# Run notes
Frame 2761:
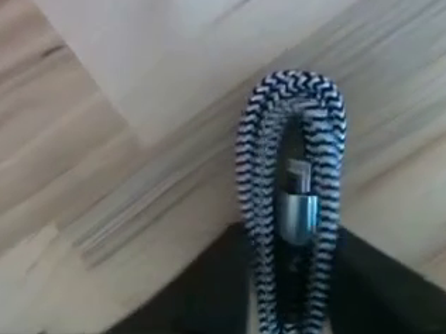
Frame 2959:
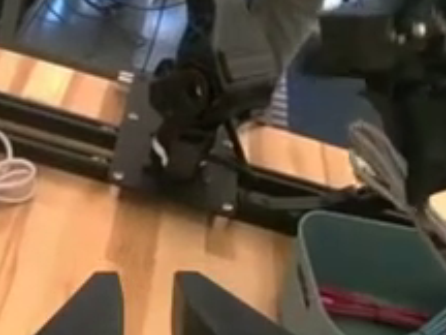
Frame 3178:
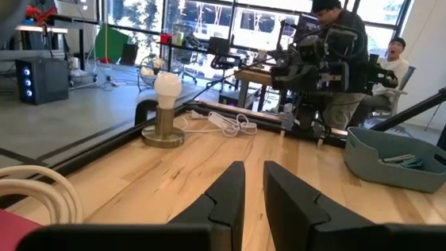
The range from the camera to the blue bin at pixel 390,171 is 51.3 cm.
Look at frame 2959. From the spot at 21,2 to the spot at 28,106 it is 143.3 cm.
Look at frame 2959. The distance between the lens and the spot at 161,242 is 61.5 cm.
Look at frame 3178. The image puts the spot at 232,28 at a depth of 454.2 cm.
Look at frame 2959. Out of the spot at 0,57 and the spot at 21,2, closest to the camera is the spot at 0,57.
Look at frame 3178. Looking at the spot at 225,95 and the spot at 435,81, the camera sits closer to the spot at 225,95.
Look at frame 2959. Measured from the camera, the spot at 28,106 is 67.6 cm away.
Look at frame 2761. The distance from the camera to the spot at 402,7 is 9.6 cm.
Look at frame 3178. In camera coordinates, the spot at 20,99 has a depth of 324.2 cm.
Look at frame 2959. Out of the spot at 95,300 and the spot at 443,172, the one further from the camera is the spot at 443,172.
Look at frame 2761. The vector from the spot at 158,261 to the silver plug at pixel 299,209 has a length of 3.9 cm.
